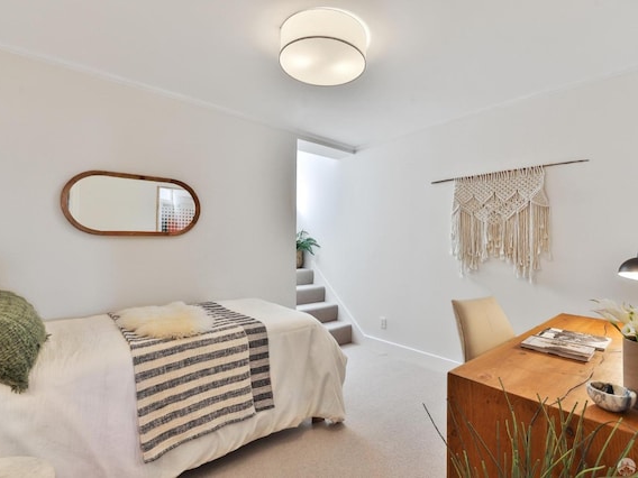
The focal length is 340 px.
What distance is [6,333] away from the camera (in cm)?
139

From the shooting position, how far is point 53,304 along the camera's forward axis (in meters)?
2.24

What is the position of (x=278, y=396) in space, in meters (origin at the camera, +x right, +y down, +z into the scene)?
(-0.24, 0.93, 2.01)

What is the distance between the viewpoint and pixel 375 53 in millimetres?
2014

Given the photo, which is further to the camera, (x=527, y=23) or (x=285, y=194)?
(x=285, y=194)

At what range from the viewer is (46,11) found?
1753 millimetres

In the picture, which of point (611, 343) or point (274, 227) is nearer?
point (611, 343)

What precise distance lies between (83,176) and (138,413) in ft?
5.25

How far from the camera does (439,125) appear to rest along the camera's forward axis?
3121mm

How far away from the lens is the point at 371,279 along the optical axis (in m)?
3.78

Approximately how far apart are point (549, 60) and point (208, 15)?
6.53ft

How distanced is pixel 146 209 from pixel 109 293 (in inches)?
25.5

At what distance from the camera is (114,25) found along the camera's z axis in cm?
184

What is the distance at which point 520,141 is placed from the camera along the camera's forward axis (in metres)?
2.60

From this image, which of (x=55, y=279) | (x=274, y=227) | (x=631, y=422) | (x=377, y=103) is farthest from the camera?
(x=274, y=227)

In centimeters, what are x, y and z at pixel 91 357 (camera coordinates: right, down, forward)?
(-102, 53, 158)

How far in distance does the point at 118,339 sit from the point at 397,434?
1.68 metres

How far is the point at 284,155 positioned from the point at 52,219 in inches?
74.5

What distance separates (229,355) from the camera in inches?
74.2

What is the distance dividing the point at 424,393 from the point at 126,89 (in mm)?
3166

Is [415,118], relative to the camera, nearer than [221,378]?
No

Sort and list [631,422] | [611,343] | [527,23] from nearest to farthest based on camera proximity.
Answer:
[631,422] → [611,343] → [527,23]

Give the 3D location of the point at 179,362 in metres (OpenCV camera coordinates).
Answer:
(-0.69, 0.62, 1.73)
